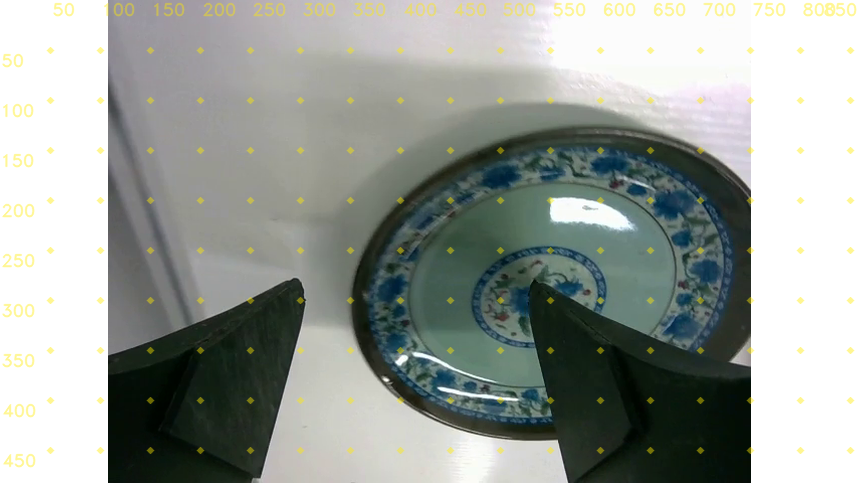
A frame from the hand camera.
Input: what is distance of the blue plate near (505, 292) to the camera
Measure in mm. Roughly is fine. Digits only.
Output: 161
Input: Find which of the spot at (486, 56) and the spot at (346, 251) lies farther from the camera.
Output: spot at (346, 251)
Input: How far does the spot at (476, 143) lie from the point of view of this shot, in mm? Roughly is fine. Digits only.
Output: 134
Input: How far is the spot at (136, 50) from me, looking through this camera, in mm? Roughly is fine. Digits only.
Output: 123
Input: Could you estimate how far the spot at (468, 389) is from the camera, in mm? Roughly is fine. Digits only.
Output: 187
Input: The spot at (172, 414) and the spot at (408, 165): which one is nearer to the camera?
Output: spot at (172, 414)
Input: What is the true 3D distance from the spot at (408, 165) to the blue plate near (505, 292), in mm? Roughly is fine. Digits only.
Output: 64
